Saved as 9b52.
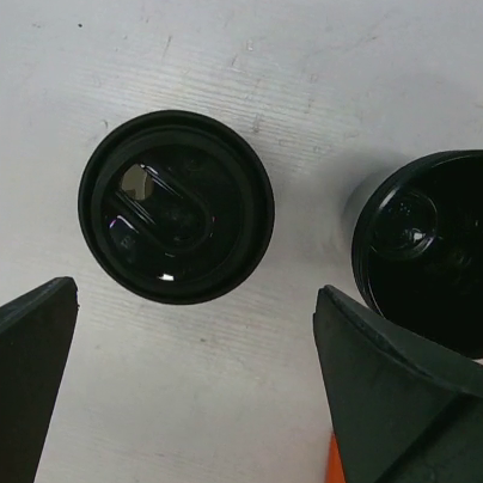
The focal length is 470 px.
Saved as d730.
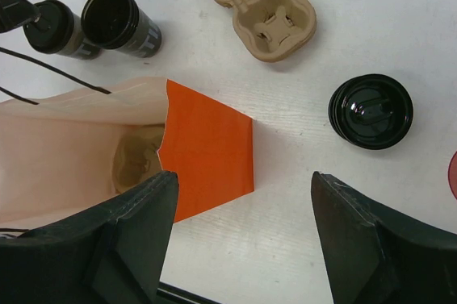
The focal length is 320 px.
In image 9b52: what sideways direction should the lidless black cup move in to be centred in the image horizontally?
left
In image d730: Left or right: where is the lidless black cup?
left
